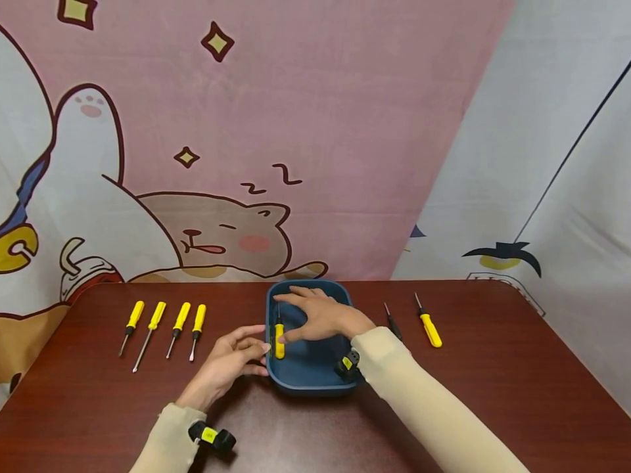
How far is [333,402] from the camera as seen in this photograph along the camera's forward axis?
1.689ft

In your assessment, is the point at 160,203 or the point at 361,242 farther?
the point at 361,242

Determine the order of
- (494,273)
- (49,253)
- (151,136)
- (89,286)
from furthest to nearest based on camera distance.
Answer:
(494,273)
(89,286)
(49,253)
(151,136)

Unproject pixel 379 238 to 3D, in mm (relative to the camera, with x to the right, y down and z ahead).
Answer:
(128, 5, 666)

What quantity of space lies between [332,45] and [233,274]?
0.520m

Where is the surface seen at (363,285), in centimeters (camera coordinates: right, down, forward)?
(11.5, 13.3, 78.2)

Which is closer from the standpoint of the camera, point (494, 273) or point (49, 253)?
point (49, 253)

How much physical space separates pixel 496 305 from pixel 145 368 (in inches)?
28.64

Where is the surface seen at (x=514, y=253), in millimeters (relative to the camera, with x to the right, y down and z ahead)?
(413, 40, 724)

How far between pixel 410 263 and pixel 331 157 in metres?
0.357

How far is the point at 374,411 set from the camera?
20.13 inches

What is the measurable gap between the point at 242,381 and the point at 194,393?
14.0 cm

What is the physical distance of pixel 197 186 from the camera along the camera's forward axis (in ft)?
1.713

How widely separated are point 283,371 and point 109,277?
483 mm

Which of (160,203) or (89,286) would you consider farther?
(89,286)

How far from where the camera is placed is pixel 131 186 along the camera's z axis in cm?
50.6

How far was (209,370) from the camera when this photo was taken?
1.405 feet

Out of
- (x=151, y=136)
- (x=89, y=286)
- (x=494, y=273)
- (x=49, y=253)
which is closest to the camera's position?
(x=151, y=136)

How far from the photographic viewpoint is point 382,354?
0.415 meters

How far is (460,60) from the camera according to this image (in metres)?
0.435

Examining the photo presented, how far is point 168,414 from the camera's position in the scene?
38.3 centimetres

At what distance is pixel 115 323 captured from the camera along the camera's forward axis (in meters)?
0.584

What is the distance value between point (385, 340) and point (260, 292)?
36.8 cm
